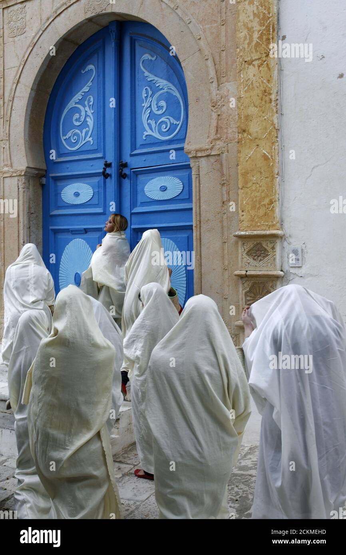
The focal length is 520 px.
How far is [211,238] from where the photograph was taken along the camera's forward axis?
4.93 metres

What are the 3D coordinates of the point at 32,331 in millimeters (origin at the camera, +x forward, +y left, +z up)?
(3303, 887, -342)

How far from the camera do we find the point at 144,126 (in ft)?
18.6

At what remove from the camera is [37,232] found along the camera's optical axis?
6.41 meters

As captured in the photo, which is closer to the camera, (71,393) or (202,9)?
(71,393)

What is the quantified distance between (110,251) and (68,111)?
2.12 metres

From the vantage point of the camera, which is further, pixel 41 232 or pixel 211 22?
pixel 41 232

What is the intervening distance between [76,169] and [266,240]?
106 inches

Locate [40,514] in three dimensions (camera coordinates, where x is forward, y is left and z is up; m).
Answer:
(2.88, 0.73, -1.30)

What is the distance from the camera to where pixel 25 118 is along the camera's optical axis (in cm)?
623

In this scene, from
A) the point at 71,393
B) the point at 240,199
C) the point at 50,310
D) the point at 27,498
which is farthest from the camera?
the point at 50,310

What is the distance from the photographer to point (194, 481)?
8.02 ft

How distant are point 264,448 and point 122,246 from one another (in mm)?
3090

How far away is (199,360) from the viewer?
2.47 metres

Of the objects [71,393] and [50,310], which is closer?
[71,393]

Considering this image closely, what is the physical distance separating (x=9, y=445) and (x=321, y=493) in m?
2.60

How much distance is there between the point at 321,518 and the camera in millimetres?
2455

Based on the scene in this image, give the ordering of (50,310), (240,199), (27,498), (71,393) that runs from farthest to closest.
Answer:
(50,310) → (240,199) → (27,498) → (71,393)

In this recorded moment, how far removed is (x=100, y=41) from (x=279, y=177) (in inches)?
116

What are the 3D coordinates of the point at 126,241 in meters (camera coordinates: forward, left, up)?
(5.41, 0.48, 0.37)

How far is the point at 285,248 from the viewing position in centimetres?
450

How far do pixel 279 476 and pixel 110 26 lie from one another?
5171mm

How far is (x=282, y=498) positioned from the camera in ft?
8.22
